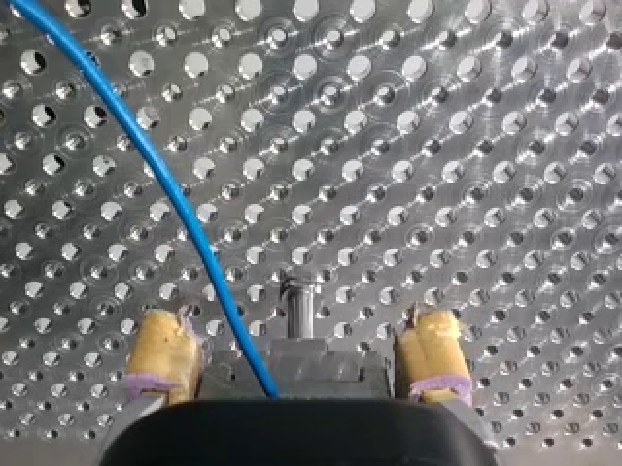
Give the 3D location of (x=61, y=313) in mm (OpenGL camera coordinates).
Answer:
(-117, -38, -270)

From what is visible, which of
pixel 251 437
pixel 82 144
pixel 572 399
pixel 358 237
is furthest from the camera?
pixel 572 399

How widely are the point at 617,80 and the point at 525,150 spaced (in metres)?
0.040

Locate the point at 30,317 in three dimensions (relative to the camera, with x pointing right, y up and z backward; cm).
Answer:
(-13.2, -4.0, -27.0)

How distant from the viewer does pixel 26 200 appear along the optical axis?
0.799ft

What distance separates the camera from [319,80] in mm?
223

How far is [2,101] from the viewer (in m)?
0.224

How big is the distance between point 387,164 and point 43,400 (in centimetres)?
21.0

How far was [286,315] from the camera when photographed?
268 mm

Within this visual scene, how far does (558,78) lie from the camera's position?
0.739ft

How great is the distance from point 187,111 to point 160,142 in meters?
0.017

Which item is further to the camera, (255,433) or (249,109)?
(249,109)

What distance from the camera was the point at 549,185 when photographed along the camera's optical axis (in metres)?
0.245

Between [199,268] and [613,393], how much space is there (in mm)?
215

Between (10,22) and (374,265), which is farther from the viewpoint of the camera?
(374,265)

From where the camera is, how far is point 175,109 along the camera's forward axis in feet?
0.744

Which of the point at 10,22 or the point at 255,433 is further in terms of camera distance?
the point at 10,22

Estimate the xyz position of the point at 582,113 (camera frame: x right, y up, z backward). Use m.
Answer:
(0.104, 0.046, -0.232)

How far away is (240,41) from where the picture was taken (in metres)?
0.216

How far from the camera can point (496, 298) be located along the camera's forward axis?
0.270 meters

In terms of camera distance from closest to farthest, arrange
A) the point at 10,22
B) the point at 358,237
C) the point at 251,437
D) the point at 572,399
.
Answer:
the point at 251,437 → the point at 10,22 → the point at 358,237 → the point at 572,399

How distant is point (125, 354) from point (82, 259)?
0.055 m

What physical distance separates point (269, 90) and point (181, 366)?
0.430 ft
